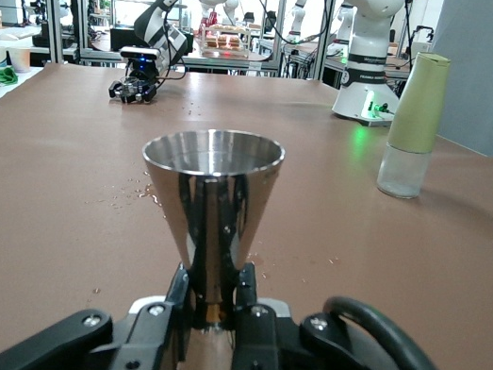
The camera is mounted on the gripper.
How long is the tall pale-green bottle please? 9.3 inches
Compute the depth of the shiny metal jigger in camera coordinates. 4.4 inches
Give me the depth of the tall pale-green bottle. 22.6 inches
